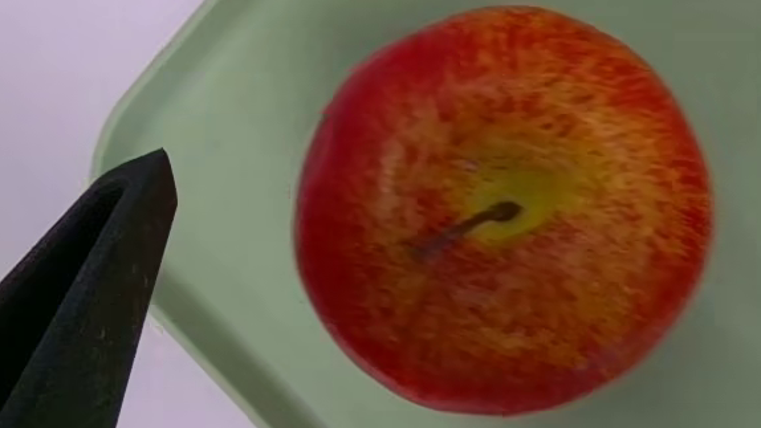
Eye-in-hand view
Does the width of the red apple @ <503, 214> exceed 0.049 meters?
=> yep
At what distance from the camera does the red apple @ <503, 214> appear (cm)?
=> ~14.4 centimeters
